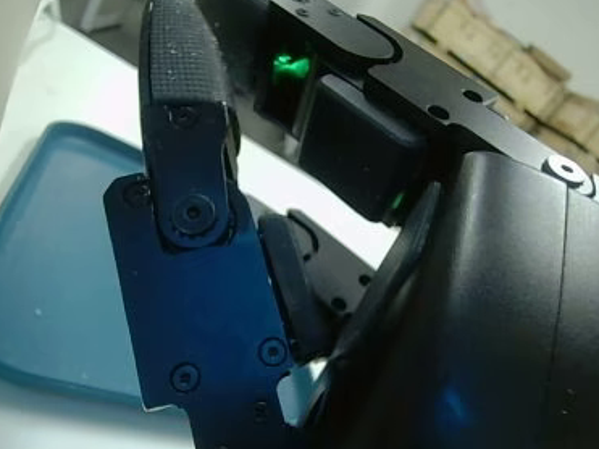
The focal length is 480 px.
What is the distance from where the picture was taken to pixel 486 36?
286.6 centimetres

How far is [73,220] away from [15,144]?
0.081 m

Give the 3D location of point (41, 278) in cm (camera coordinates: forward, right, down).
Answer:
(22.3, -11.8, 2.5)

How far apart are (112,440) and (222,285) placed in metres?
0.138

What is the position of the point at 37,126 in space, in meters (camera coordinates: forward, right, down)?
(0.344, -0.179, -0.066)

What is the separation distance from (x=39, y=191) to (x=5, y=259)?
0.066m

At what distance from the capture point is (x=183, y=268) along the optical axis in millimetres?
77

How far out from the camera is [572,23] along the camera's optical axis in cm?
323.8

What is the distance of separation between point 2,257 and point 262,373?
0.647ft

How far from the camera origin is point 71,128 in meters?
0.345

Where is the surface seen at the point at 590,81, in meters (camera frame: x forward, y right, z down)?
(3.322, 1.978, -0.968)

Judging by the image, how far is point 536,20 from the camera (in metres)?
3.271

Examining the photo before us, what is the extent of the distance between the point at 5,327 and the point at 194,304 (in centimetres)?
15.8

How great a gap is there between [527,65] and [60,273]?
315.5 cm

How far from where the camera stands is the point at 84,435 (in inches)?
6.89

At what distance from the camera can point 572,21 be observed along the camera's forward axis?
3235mm

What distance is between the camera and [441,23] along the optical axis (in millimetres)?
2889

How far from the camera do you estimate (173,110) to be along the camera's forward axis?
7.8 centimetres
